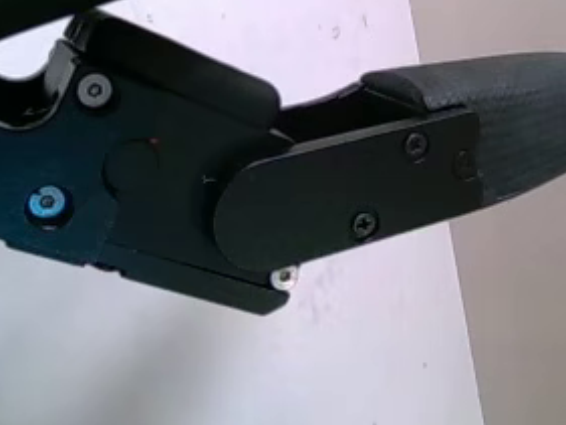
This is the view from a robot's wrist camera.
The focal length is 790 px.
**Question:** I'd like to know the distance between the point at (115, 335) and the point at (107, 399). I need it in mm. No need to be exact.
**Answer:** 22

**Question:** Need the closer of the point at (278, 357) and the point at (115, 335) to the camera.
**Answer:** point at (115, 335)

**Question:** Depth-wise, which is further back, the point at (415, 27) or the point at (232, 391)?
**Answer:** point at (415, 27)

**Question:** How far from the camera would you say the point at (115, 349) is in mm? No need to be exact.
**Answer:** 297

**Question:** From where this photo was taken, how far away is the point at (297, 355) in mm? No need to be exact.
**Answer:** 427

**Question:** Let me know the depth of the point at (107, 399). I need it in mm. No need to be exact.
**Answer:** 293

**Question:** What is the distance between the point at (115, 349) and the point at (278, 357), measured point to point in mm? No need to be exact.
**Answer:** 129

